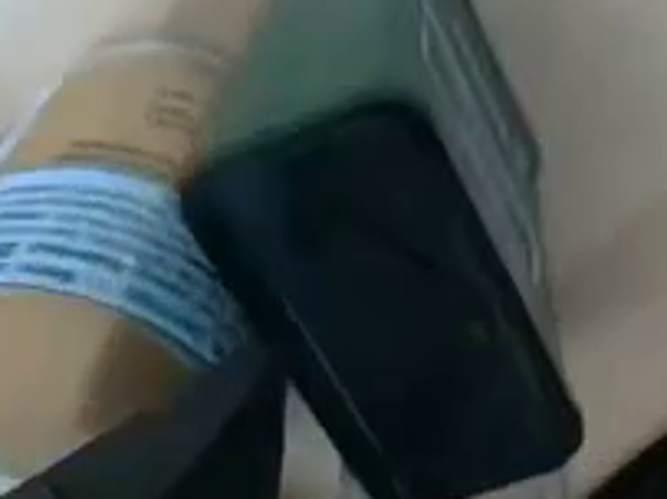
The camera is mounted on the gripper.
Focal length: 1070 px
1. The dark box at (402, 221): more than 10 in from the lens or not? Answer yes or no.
No.
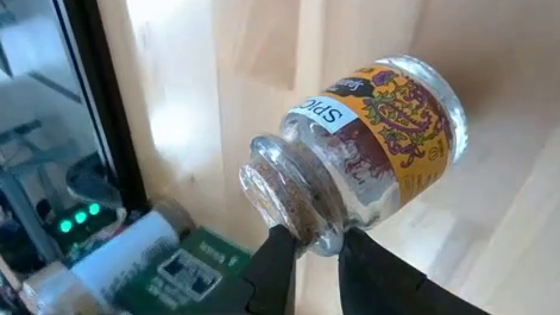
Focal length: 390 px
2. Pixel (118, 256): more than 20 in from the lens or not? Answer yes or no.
No.
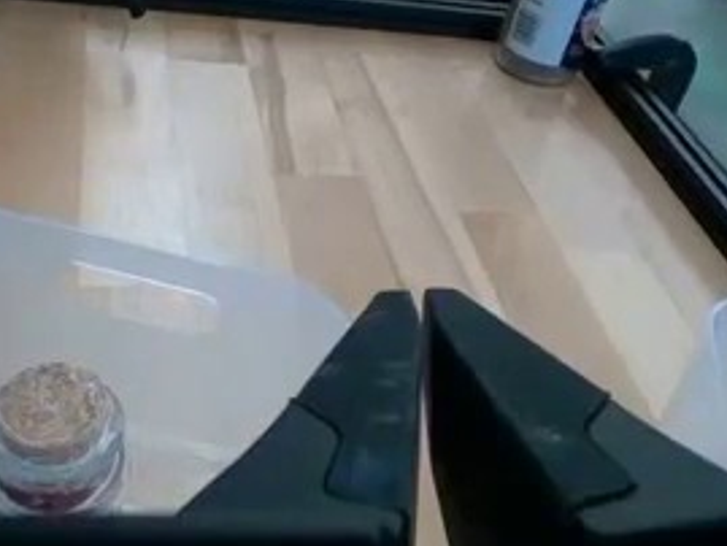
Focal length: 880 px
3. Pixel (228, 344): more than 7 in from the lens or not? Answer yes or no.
Yes.
